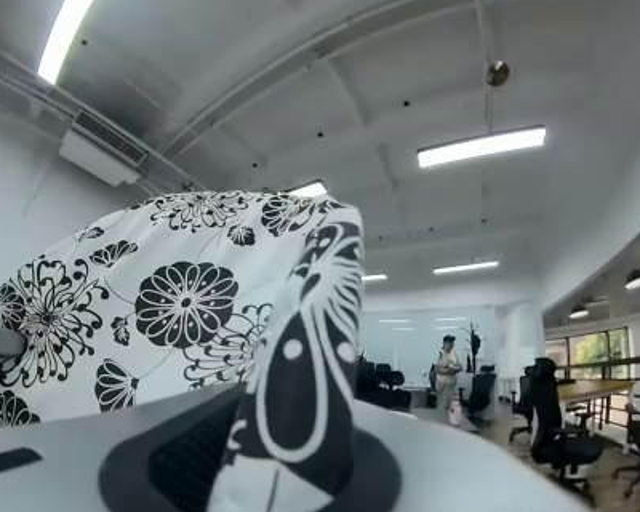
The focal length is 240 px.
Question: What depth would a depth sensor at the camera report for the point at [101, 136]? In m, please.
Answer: Looking through the camera, the point at [101, 136] is about 1.75 m away.

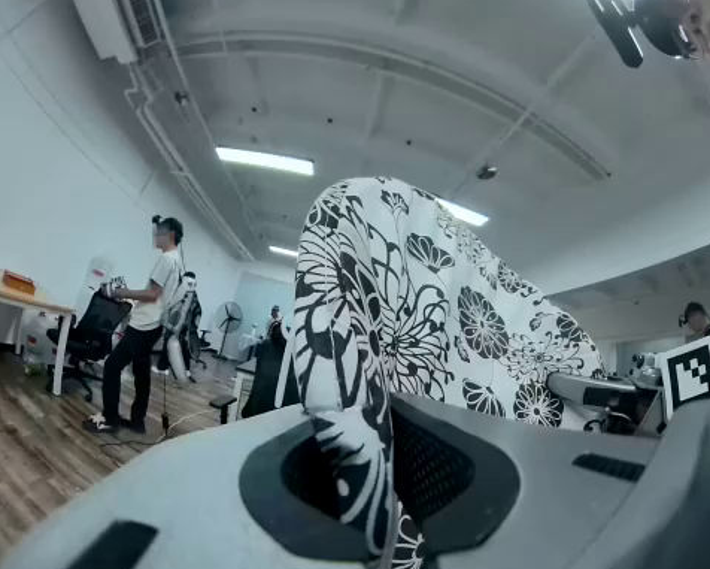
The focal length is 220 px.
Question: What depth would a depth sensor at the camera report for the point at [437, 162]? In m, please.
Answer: Looking through the camera, the point at [437, 162] is about 2.86 m away.

